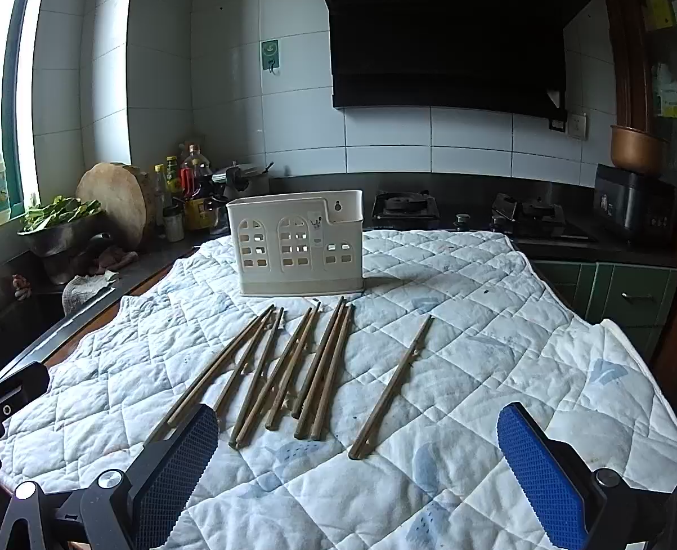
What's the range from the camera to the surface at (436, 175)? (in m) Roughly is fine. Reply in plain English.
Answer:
The surface at (436, 175) appears at a camera distance of 1.27 meters.
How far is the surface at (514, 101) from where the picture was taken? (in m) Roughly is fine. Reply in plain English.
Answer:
The surface at (514, 101) is at a depth of 1.06 meters.
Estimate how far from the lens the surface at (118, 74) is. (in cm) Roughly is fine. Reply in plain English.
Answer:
The estimated depth of the surface at (118, 74) from the camera is 86 centimeters.
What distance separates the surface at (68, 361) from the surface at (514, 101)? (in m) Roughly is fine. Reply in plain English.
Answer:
The Euclidean distance from the surface at (68, 361) to the surface at (514, 101) measures 1.47 meters.
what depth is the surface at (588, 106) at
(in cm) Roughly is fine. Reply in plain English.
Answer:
The distance from the camera to the surface at (588, 106) is 105 centimeters.
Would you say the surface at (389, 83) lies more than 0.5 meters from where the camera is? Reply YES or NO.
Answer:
YES
